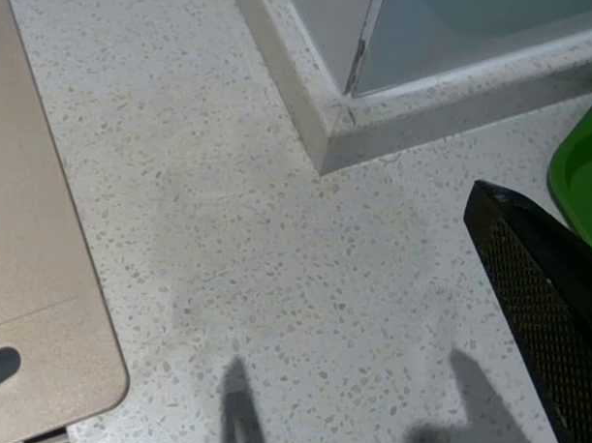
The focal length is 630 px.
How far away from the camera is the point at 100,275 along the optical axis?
0.324 metres

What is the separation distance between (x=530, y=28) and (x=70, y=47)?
0.883ft

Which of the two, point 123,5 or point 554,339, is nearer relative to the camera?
point 554,339

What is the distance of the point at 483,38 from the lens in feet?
1.131

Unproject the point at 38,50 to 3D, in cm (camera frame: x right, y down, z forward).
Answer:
(-16.9, -11.3, 38.6)

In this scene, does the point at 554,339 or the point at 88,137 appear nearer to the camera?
the point at 554,339

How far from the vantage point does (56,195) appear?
0.340 metres

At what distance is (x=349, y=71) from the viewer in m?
0.326

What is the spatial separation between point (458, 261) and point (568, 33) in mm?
140

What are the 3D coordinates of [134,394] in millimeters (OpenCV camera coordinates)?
(-80, 86, 300)

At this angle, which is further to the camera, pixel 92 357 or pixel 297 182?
pixel 297 182

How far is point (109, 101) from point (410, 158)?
0.599 feet

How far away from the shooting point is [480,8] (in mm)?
320

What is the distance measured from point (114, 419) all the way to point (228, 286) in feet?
0.292

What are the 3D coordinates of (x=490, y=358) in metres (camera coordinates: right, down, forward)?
(0.093, 0.068, 0.333)

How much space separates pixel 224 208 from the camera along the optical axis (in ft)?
1.152

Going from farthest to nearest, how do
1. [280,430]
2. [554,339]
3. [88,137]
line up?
[88,137] → [280,430] → [554,339]

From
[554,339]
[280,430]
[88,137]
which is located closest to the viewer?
[554,339]

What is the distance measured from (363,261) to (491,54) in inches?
5.17

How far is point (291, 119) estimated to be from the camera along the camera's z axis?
382mm

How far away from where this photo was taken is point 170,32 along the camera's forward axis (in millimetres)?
403

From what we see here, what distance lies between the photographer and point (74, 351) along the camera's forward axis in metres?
0.303

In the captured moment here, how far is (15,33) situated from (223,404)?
0.905 feet
